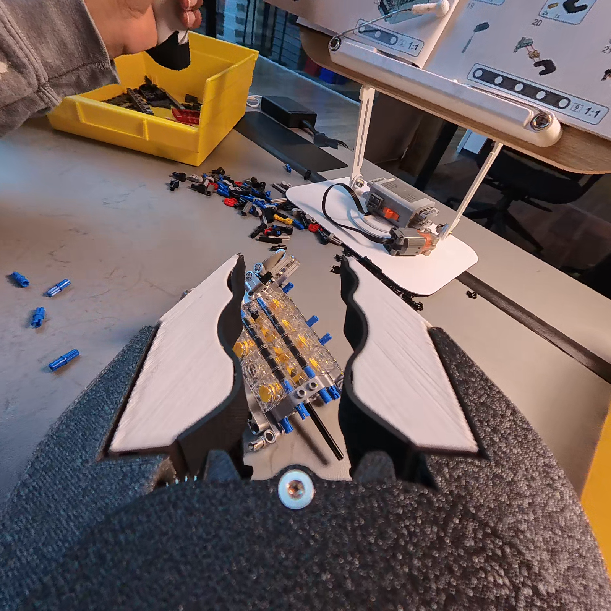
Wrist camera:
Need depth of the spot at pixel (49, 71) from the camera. I'd say 22.0 centimetres.
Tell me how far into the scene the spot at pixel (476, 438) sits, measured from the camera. The spot at pixel (476, 438) sits about 6.6 centimetres away.
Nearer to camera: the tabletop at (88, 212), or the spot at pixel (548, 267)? The tabletop at (88, 212) sits closer.
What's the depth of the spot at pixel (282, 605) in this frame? Its depth is about 4.2 centimetres.
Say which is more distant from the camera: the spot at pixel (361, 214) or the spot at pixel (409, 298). The spot at pixel (361, 214) is further away.
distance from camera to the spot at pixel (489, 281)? I'd estimate 37.0 centimetres.
